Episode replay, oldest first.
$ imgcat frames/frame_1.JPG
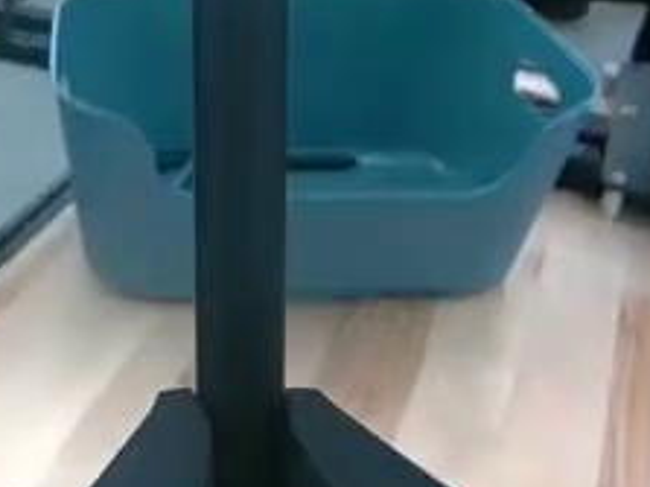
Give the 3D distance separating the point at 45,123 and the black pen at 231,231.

around 2.504 metres

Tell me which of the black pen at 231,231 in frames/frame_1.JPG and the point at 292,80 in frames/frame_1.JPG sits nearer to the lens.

the black pen at 231,231 in frames/frame_1.JPG

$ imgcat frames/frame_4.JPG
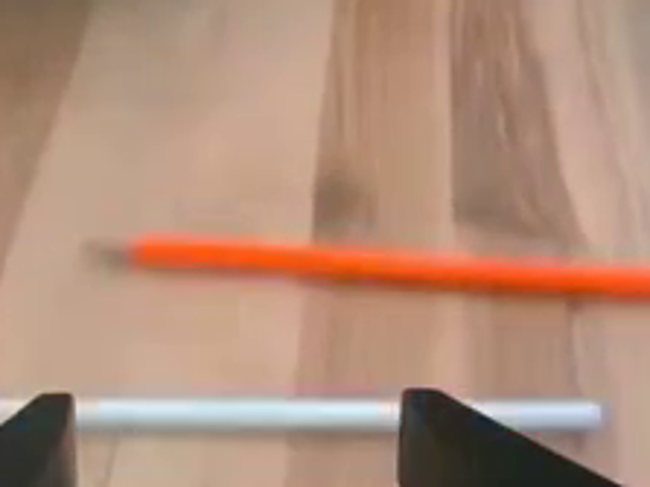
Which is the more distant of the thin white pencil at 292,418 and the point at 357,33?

the point at 357,33

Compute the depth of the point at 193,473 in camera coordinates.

around 0.238 metres

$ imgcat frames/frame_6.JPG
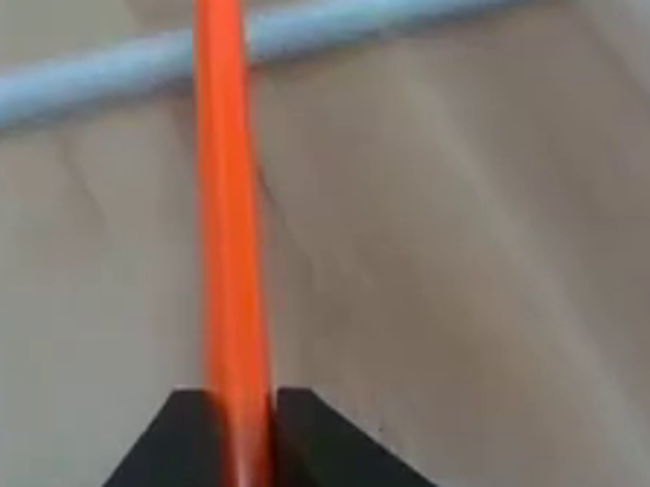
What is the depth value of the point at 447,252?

around 0.145 metres

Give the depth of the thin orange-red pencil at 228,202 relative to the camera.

around 0.125 metres

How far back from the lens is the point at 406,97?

around 0.163 metres

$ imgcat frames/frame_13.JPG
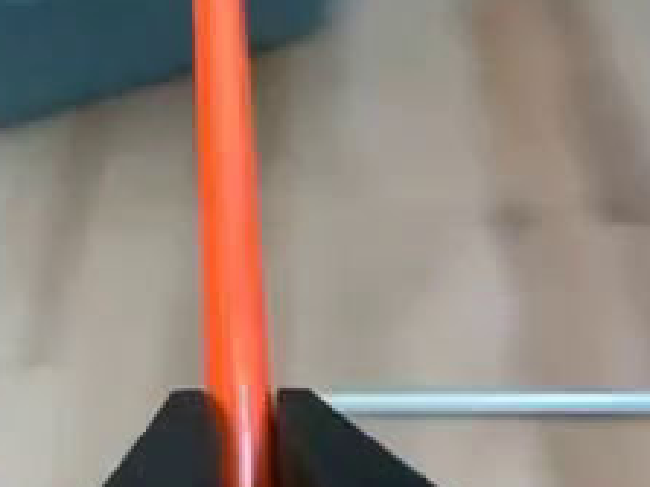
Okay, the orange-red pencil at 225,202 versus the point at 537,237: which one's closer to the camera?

the orange-red pencil at 225,202

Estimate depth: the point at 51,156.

around 0.446 metres

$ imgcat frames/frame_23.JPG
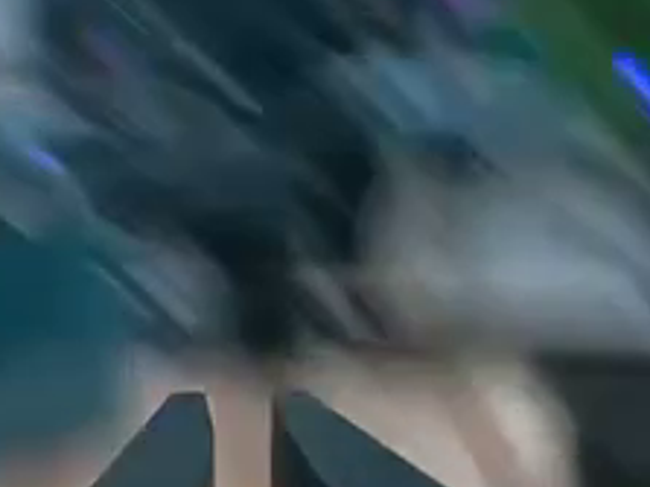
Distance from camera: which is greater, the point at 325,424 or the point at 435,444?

the point at 435,444

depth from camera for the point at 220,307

around 0.835 metres

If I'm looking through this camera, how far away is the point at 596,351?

around 0.627 metres

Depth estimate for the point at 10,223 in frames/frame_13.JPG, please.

around 0.413 metres

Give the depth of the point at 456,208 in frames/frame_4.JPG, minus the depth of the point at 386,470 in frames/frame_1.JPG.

0.228 metres

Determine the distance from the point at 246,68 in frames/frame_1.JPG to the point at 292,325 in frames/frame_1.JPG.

around 0.416 metres

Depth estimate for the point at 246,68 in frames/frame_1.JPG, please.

around 0.095 metres

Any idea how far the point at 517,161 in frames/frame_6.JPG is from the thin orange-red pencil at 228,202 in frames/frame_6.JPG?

around 0.054 metres

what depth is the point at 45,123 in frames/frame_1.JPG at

around 2.467 metres

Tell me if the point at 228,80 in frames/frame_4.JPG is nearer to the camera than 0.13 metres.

no

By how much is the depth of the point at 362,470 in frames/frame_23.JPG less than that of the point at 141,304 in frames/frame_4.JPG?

0.184 metres

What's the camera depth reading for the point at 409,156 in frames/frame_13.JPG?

around 0.457 metres

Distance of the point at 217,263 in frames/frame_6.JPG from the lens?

around 0.120 metres

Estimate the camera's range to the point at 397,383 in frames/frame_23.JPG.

around 0.749 metres

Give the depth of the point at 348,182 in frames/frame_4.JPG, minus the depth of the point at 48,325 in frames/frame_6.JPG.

0.184 metres

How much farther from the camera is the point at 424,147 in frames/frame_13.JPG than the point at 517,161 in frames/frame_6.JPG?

0.304 metres

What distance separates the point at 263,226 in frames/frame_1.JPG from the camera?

around 0.099 metres

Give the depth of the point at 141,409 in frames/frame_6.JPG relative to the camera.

around 0.123 metres

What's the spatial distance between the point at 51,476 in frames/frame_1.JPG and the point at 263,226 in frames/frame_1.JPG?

around 0.334 metres

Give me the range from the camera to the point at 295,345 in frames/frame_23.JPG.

around 0.807 metres

